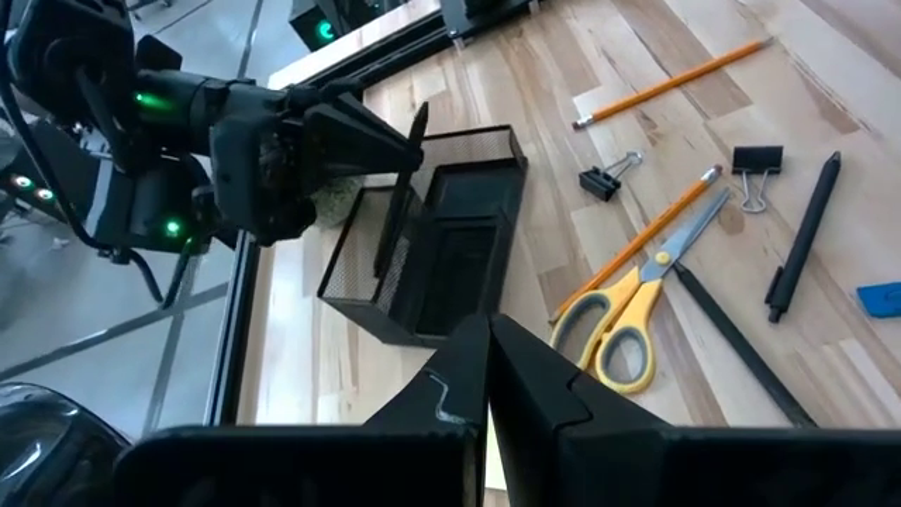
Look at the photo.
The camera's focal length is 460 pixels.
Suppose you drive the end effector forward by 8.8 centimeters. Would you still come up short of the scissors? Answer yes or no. yes
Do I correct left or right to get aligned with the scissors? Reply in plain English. Confirmed: right.
